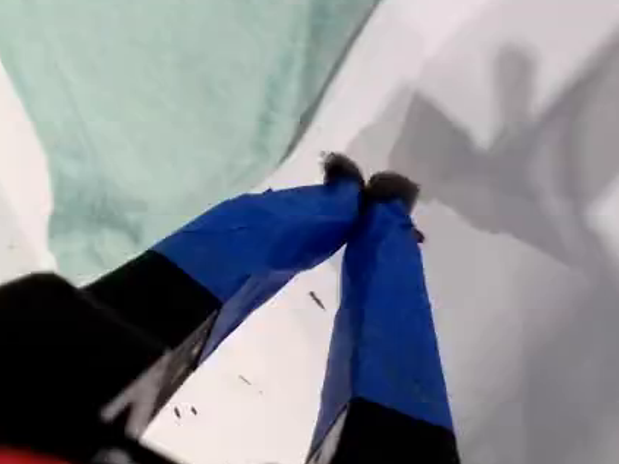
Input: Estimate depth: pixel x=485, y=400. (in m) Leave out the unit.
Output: 0.195
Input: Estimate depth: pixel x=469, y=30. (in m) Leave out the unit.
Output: 0.181
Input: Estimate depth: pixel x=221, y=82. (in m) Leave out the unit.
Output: 0.242
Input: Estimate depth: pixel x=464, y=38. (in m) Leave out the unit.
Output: 0.182
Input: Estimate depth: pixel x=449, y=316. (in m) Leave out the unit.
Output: 0.198
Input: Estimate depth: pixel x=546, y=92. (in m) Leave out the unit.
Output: 0.170
